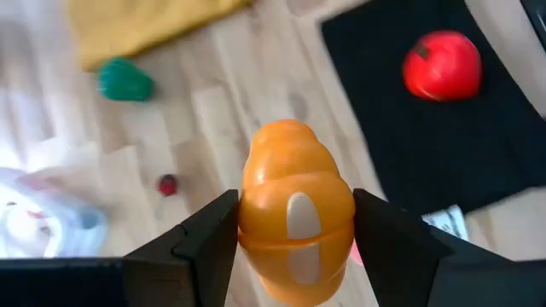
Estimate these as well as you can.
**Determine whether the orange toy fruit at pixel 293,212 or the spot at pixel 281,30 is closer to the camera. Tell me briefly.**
The orange toy fruit at pixel 293,212, it seems.

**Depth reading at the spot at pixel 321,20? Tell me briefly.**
Its depth is about 30.6 cm.

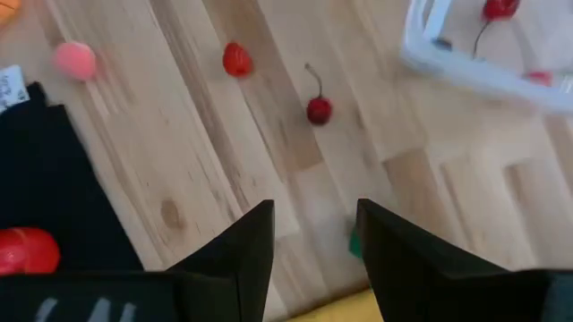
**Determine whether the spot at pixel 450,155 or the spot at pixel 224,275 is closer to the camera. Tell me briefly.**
The spot at pixel 224,275, it seems.

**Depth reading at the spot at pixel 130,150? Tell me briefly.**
Its depth is about 27.0 cm.

